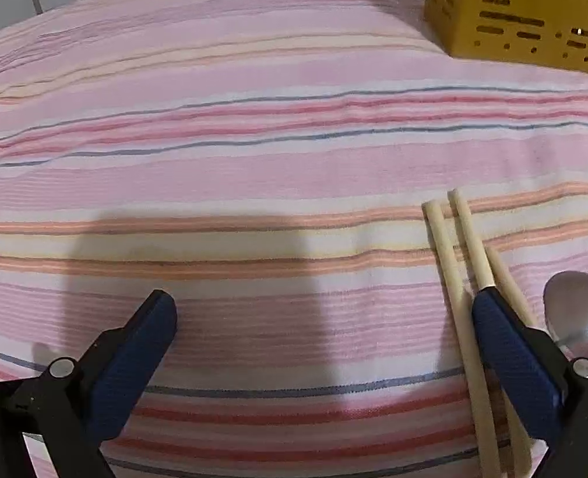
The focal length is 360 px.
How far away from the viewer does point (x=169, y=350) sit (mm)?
113 millimeters
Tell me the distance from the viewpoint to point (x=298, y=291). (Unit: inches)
4.8 inches
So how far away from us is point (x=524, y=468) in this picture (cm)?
7.9 centimeters
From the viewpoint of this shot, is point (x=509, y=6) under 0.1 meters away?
no
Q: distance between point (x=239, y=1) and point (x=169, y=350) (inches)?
10.3 inches
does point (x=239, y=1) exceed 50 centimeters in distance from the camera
no
